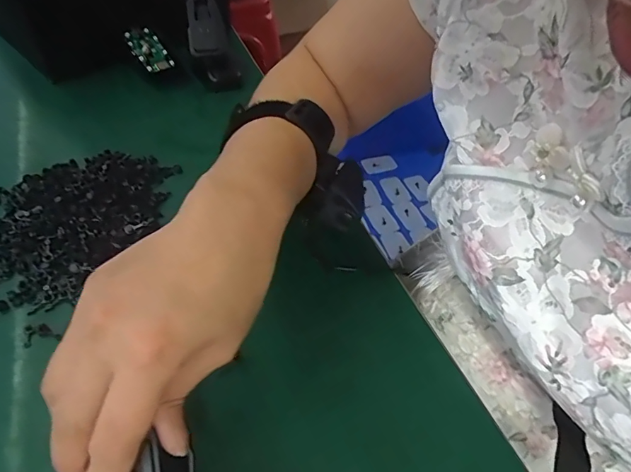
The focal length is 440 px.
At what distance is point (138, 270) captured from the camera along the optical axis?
0.183 meters

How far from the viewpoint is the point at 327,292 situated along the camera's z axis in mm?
313

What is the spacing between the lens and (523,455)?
0.869 feet

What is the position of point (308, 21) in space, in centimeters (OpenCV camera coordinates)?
(-3.0, -86.4, 175.9)

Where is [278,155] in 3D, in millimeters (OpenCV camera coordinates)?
(-20, -43, 234)

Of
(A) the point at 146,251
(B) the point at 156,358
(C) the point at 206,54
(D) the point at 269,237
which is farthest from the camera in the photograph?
(C) the point at 206,54

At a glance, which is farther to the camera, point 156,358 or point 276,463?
point 276,463

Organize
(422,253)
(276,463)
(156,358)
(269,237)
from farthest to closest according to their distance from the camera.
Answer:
(422,253), (276,463), (269,237), (156,358)

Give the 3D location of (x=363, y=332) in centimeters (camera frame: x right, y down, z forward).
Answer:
(3.5, 7.0, 31.9)

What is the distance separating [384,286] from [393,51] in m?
0.173

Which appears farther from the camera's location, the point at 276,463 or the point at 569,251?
the point at 276,463

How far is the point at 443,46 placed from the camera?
22.2cm

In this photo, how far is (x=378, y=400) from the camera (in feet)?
1.027

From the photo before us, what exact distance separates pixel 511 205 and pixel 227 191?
0.138 m

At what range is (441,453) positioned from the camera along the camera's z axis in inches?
11.55

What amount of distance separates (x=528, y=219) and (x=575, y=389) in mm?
79

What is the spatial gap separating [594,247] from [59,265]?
1.015 ft

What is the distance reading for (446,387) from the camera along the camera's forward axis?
0.308m

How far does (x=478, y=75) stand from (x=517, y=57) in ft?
0.060

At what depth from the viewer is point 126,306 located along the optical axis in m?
0.169

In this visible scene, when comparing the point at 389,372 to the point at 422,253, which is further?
the point at 422,253

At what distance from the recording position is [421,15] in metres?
0.248

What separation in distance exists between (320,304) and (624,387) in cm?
18.5
